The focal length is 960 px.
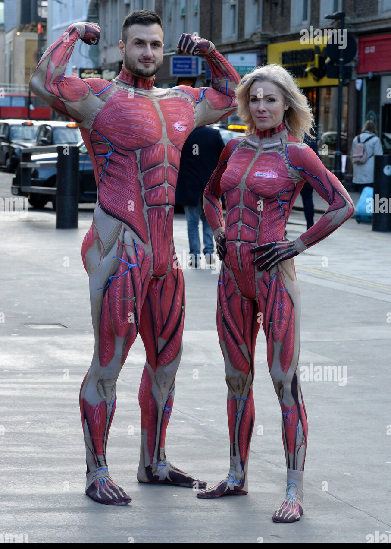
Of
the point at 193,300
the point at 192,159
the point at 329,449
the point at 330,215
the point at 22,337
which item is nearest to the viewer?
the point at 330,215

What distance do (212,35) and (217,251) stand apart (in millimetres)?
33374

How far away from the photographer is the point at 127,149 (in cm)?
431

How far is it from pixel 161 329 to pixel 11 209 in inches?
643

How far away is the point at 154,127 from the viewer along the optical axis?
435cm

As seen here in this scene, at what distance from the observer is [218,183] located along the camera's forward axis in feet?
15.2

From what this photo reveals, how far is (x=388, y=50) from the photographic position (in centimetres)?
2566

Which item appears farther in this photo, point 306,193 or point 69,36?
point 306,193

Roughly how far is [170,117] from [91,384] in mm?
1278

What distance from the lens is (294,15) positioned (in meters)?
30.6

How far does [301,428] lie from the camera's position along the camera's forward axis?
4.25m

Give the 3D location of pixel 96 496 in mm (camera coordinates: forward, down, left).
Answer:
(4266, 986, 441)

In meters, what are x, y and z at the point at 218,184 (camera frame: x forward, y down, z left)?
(4.65, -0.43, -0.11)

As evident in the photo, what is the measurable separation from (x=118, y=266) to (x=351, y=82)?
24225 millimetres

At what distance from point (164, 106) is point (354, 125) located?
23.5 m

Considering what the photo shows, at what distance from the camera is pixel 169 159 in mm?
4422

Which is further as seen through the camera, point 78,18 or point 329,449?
point 78,18

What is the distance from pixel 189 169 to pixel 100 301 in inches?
311

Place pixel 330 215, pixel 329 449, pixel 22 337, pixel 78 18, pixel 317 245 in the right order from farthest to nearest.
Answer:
pixel 78 18, pixel 317 245, pixel 22 337, pixel 329 449, pixel 330 215

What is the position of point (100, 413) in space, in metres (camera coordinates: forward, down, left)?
(4.36, 0.63, 0.43)

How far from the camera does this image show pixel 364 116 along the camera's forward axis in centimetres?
2692

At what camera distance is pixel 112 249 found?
169 inches

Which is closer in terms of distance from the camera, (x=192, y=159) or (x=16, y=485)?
(x=16, y=485)
